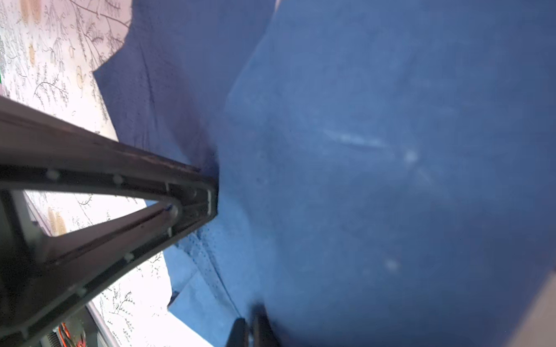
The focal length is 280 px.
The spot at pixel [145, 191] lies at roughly 0.08 m from the camera.
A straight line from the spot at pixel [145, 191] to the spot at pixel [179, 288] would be 0.07 m long.
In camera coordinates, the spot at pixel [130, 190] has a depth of 0.08 m.
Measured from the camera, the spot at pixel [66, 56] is 0.18 m away.
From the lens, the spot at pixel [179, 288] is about 0.13 m away.
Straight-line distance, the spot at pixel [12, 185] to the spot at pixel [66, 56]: 0.17 m.
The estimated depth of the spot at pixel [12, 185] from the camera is 0.06 m.
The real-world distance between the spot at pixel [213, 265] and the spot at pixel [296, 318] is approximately 0.04 m.
